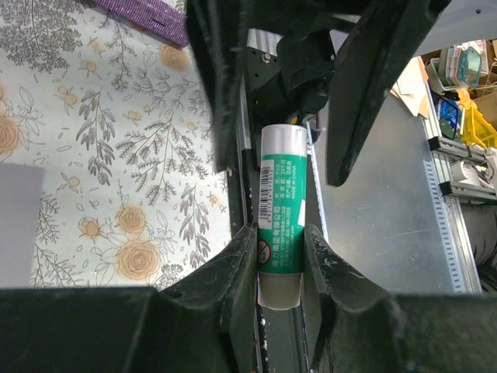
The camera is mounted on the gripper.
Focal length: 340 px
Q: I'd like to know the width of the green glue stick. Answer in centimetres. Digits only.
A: 1.9
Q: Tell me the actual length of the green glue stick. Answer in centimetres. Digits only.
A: 7.4
